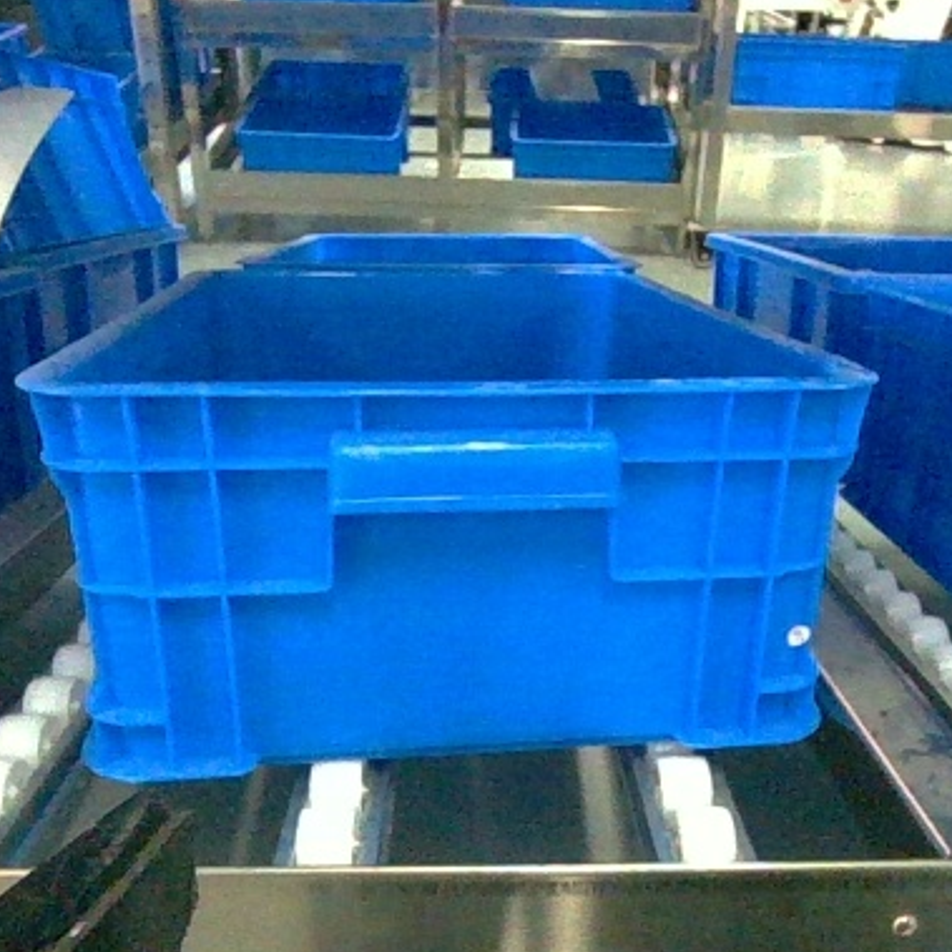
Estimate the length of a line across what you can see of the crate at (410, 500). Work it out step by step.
Physical span ~ 28.9 cm
Edge pixels: (74, 519), (839, 476)
Apparent span = sqrt((839 - 74)**2 + (519 - 476)**2) = 766 px
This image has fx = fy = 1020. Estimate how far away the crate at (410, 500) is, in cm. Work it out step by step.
Depth = focal length * physical span / apparent span = 1020 * 28.9 / 766 = 38.5 cm
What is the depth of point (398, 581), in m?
0.39
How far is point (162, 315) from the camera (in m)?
0.54
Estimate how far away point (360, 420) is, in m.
0.35
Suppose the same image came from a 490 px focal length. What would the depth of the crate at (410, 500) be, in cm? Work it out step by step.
Depth = focal length * physical span / apparent span = 490 * 28.9 / 766 = 18.5 cm
